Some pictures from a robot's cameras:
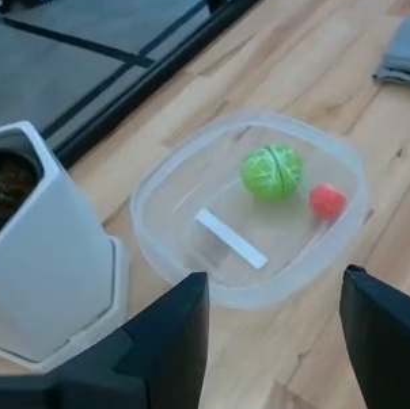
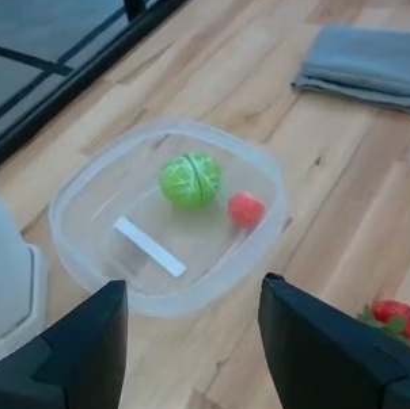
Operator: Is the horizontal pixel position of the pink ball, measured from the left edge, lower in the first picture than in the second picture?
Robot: no
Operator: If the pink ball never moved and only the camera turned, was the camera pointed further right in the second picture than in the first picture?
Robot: yes
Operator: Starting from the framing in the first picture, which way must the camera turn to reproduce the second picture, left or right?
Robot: right
